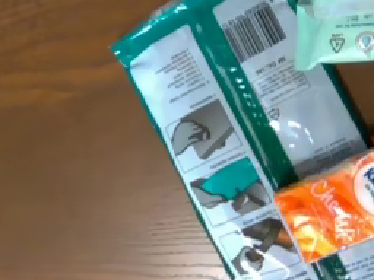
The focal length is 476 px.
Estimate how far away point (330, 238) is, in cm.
30.8
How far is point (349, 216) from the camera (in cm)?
30.1
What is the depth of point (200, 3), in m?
0.35
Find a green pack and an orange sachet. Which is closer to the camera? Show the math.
Green pack: at (262, 165), depth: about 34.4 cm
Orange sachet: at (342, 200), depth: about 30.1 cm
Compare the depths: 30.1 < 34.4
Answer: orange sachet
